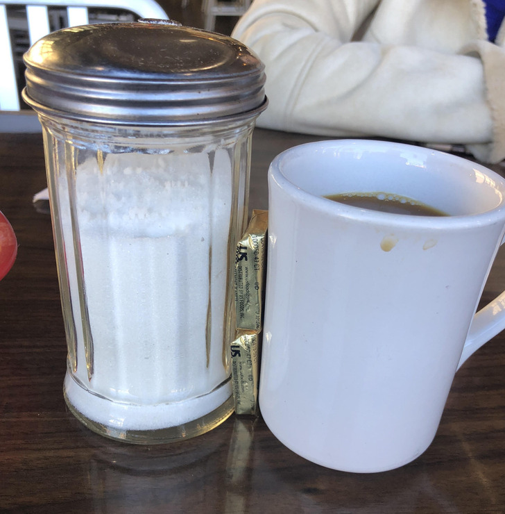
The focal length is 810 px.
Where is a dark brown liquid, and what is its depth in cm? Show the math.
Pixel: (387, 203)
Endpoints: (326, 196), (447, 214)
Size in the image = √((447 - 326)² + (214 - 196)²) = 122 px
Real size ≈ 4.2 cm
Depth = focal length × real size / size in the image = 810 × 4.2 / 122 = 27.9 cm
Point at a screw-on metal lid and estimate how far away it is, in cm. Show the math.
Pixel: (143, 74)
Endpoints: (27, 70), (264, 78)
Size in the image = √((264 - 27)² + (78 - 70)²) = 237 px
Real size ≈ 7.2 cm
Depth = focal length × real size / size in the image = 810 × 7.2 / 237 = 24.6 cm
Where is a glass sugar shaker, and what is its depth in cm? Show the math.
Pixel: (145, 214)
Endpoints: (141, 20), (152, 440)
Size in the image = √((152 - 141)² + (440 - 20)²) = 420 px
Real size ≈ 14.2 cm
Depth = focal length × real size / size in the image = 810 × 14.2 / 420 = 27.4 cm
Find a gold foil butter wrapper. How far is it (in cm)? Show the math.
Pixel: (252, 274)
Endpoints: (246, 329), (256, 210)
Size in the image = √((256 - 246)² + (329 - 210)²) = 119 px
Real size ≈ 4.1 cm
Depth = focal length × real size / size in the image = 810 × 4.1 / 119 = 27.9 cm
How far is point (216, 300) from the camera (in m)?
0.295
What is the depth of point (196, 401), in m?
0.296
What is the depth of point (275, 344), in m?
0.273
